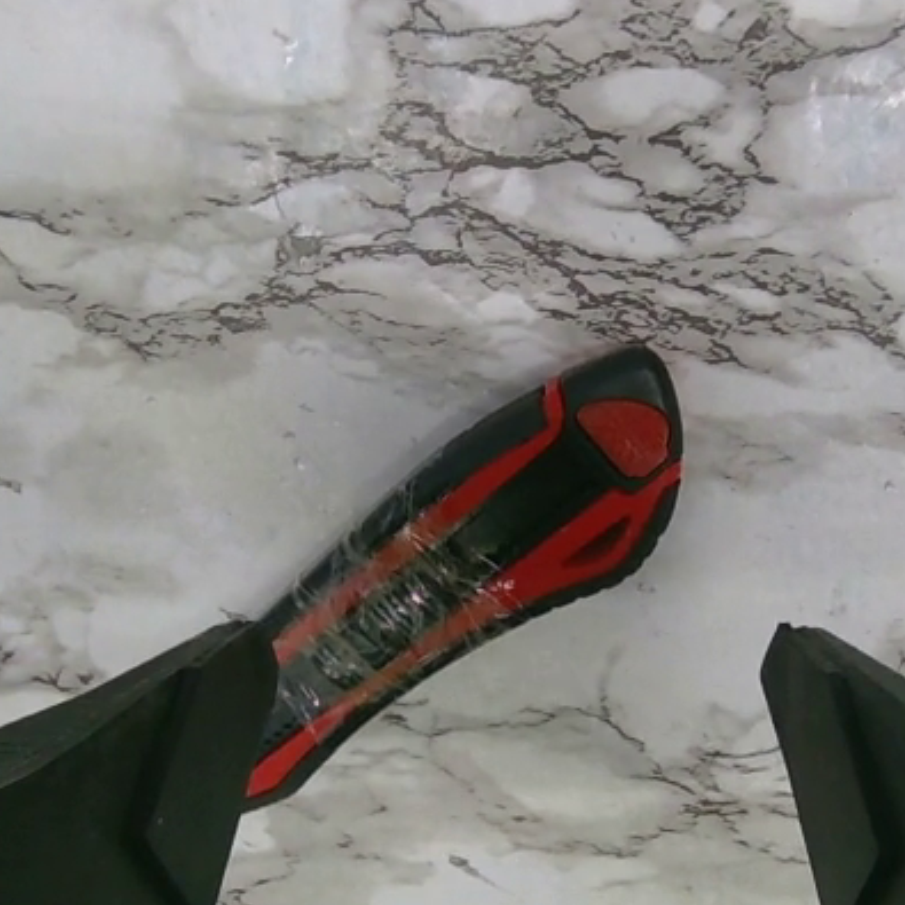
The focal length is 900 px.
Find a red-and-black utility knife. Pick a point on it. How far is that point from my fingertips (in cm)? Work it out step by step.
Where the fingertips would meet: pixel (519, 647), depth ≈ 14.9 cm
Red-and-black utility knife: pixel (544, 505), depth ≈ 16.6 cm
Forward = object depth - fingertip depth = 16.6 - 14.9 = 1.7 cm
Right of the fingertips ≈ 0.4 cm
Down from the fingertips ≈ -2.4 cm
Straight-line distance = √(forward² + right² + down²) = √(1.7² + 0.4² + (-2.4)²) = 3.0 cm
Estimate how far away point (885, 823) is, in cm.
10.4
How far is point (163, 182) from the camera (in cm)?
16.3
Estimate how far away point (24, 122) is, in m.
0.160
